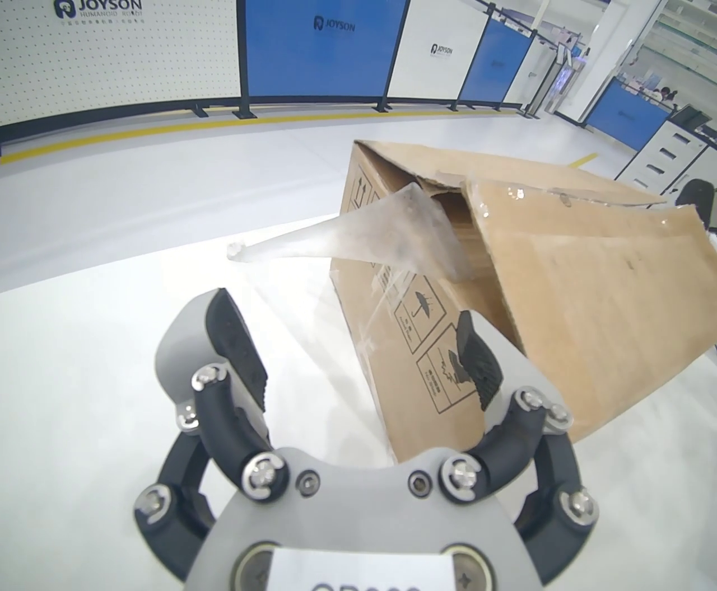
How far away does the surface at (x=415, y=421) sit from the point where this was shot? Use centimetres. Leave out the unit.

18.7

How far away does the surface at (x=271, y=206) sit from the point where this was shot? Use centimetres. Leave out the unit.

136.5

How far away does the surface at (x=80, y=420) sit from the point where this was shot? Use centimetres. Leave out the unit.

19.0

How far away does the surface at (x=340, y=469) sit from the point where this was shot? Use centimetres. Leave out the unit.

6.0

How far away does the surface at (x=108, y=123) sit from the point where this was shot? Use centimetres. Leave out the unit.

149.6

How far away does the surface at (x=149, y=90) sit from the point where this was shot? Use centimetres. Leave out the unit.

150.2

